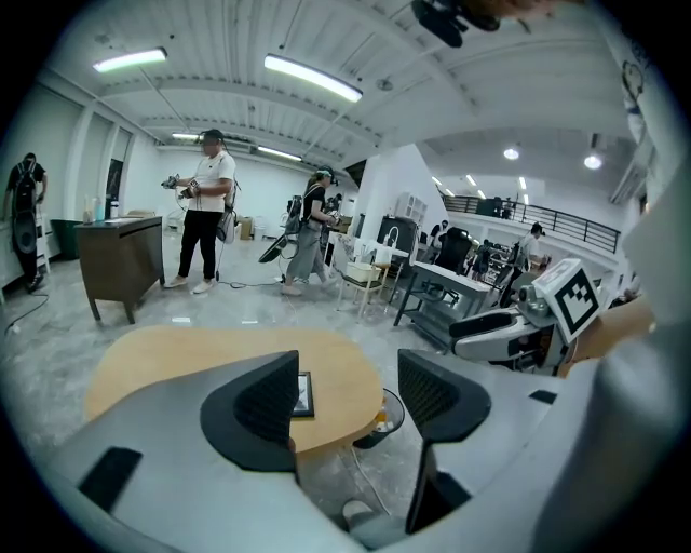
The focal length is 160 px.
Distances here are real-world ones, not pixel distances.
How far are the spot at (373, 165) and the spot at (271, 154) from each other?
It comes to 3.28 meters.
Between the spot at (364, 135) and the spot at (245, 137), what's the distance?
I'd say 3.34 meters.
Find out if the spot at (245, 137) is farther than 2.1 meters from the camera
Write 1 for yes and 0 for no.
1
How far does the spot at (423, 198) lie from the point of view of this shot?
The depth is 4.22 meters.
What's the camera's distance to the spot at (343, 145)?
The depth is 3.32 meters.
